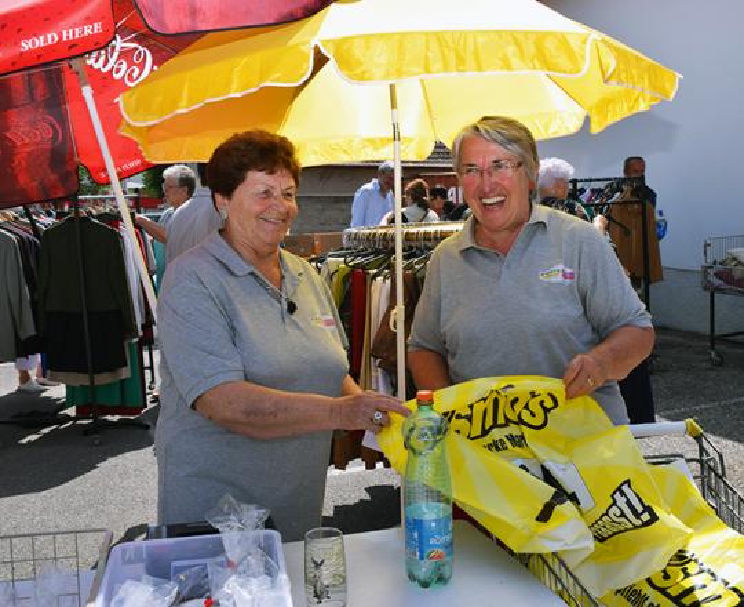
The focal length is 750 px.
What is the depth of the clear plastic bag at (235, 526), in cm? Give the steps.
Edge pixels: (230, 495), (231, 567)
Actual size ≈ 16.3 cm
Apparent size = √((231 − 230)² + (567 − 495)²) = 72 px
Distance from the camera = focal length × actual size / apparent size = 750 × 16.3 / 72 = 169.8 cm
